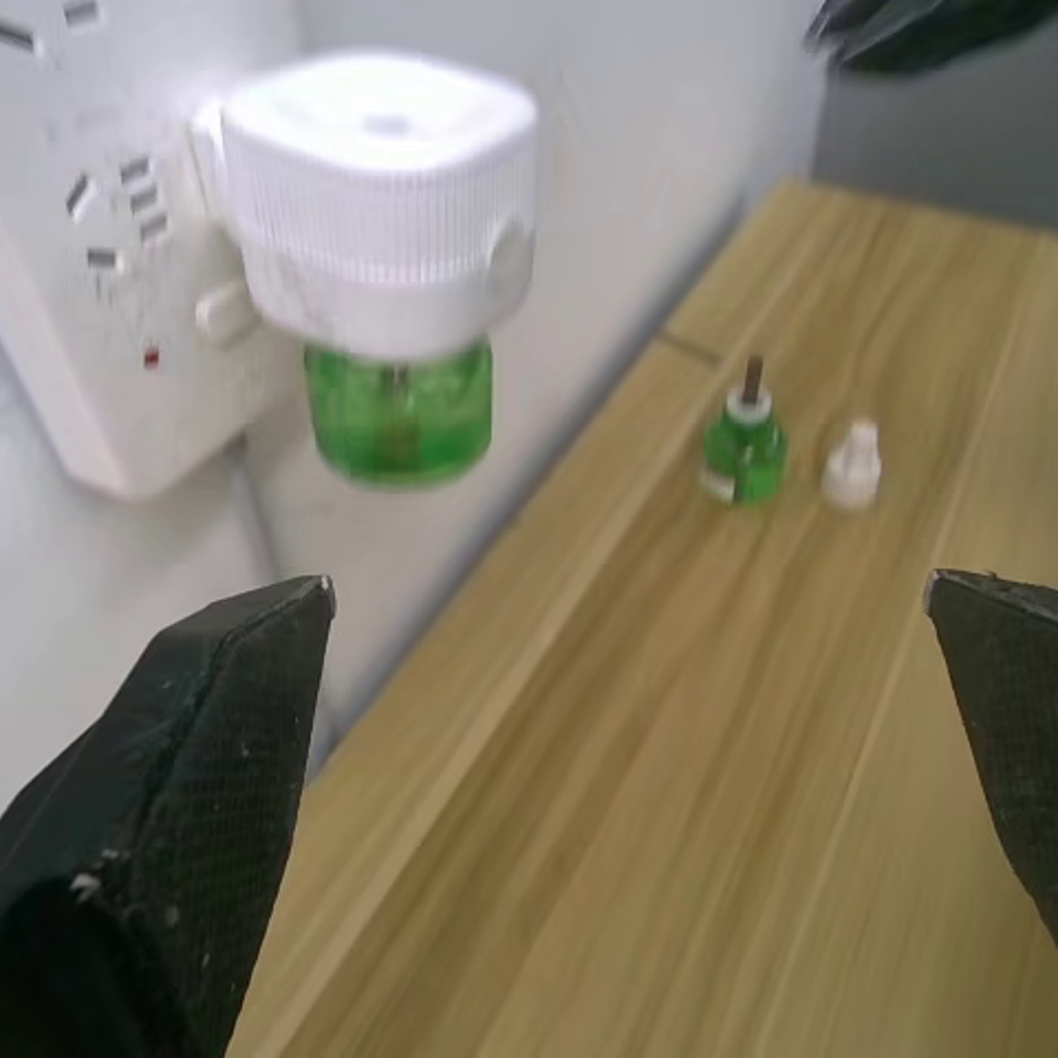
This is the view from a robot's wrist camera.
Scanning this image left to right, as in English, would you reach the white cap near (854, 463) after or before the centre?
After.
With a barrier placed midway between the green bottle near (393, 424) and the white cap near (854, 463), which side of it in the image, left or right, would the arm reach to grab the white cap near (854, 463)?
Right.
